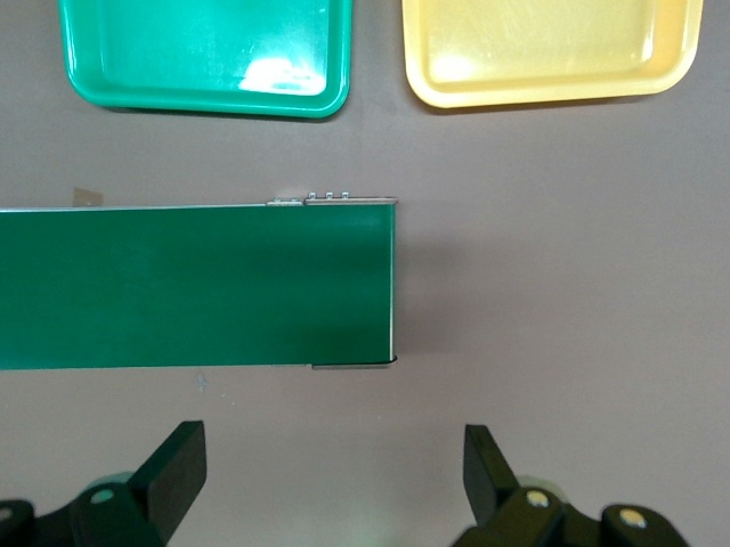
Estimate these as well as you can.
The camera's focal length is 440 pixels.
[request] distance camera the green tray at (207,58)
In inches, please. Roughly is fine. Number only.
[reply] 16
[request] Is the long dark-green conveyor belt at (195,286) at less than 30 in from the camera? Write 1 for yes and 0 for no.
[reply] 1
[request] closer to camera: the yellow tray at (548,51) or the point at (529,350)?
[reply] yellow tray at (548,51)
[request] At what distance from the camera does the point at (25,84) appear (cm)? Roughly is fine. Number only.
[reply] 42
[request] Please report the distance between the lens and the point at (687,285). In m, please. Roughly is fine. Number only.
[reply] 0.48
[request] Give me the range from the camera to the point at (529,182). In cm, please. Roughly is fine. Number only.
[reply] 45
